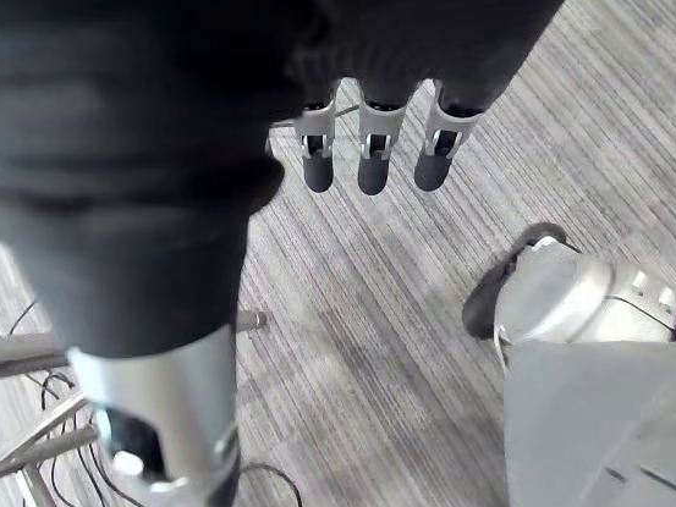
camera-nearest of the spot at pixel <212, 257> and the spot at pixel <251, 484> = spot at pixel <212, 257>
depth reading for the spot at pixel <394, 39> (inches) = 2.7
depth at the spot at pixel <271, 445> (inches) = 24.8
line length the spot at pixel <271, 445> to the spot at pixel <278, 373> (inches) = 4.9
the spot at pixel <580, 114> distance from viewpoint (inches) = 22.1
camera range to the spot at pixel <278, 373> (inches) = 25.0
the spot at pixel <366, 273> camera depth (inches) = 23.9
real distance the spot at pixel <251, 484> to the spot at pixel <580, 114> (inches) = 31.3
